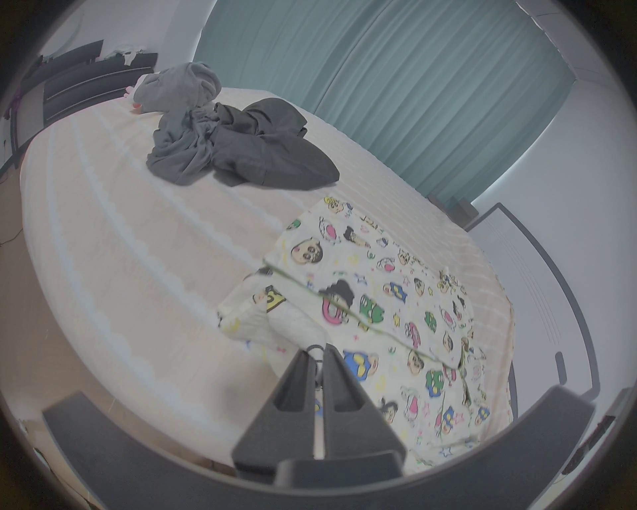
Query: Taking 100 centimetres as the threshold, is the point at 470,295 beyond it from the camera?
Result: no
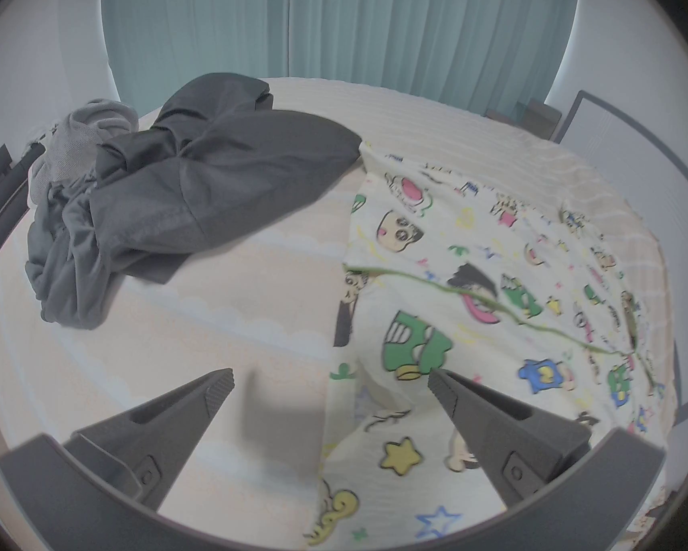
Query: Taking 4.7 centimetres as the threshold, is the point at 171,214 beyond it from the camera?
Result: yes
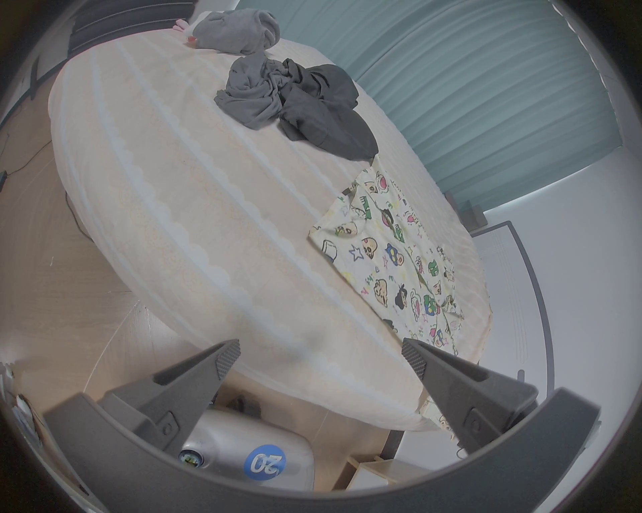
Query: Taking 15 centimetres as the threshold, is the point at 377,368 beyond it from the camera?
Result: yes
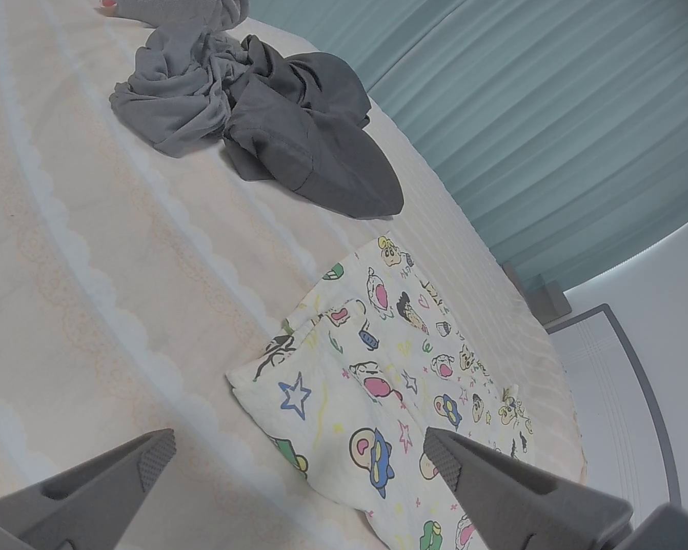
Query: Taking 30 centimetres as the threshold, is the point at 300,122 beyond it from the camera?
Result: no
